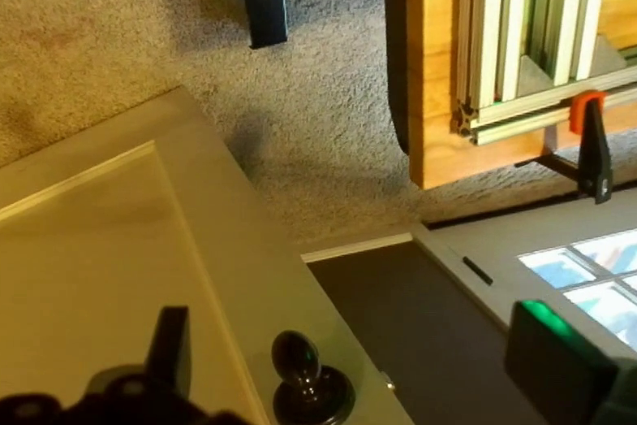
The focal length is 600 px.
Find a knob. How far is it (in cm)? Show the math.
Location: (316, 390)
Opposite edges: (281, 384), (349, 381)
Apparent size = sqrt((349 - 281)^2 + (384 - 381)^2) = 68 px
Real size: about 6.2 cm
Distance = focal length * real size / apparent size = 600 * 6.2 / 68 = 54.7 cm
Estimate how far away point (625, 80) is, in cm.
54.4
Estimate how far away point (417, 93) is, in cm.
55.8
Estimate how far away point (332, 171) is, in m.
1.46
